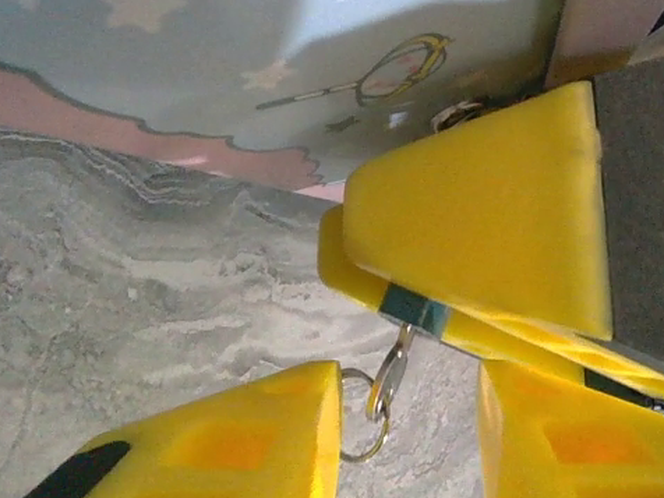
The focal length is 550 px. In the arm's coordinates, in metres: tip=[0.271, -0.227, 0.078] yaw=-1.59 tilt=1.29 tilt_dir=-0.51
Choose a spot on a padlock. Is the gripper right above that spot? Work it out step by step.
Padlock: pixel (410, 310)
Spot straight below the gripper: (409, 390)
Error right in the image ~ -0.011 m
Error up in the image ~ 0.010 m
Image right, in the arm's axes = (cos(yaw), sin(yaw)) = (cos(-1.59), sin(-1.59)) = (-0.019, -1.000)
Image up, in the arm's axes = (-sin(yaw), cos(yaw)) = (1.000, -0.019)
Move = error right * image right + error up * image up = -0.011 * (-0.019, -1.000) + 0.010 * (1.000, -0.019) = (0.010, 0.011) m
Target = tip + move = (0.271, -0.227) + (0.010, 0.011) = (0.281, -0.216) m
Distance to move = sqrt(0.010**2 + 0.011**2) = 0.015 m
Lined up (within 0.02 m)? 0.015 < 0.02, so yes
